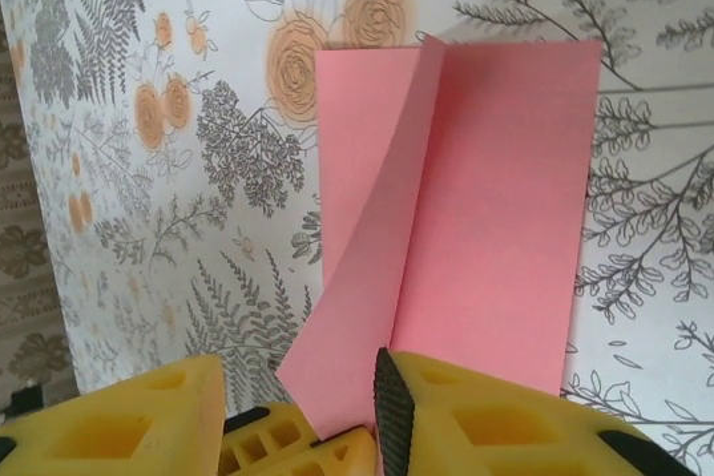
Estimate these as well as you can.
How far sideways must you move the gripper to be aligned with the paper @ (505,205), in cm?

right by 5.6 cm

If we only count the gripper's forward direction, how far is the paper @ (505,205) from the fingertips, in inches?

about 2.1 in

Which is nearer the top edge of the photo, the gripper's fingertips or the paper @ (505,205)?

the paper @ (505,205)

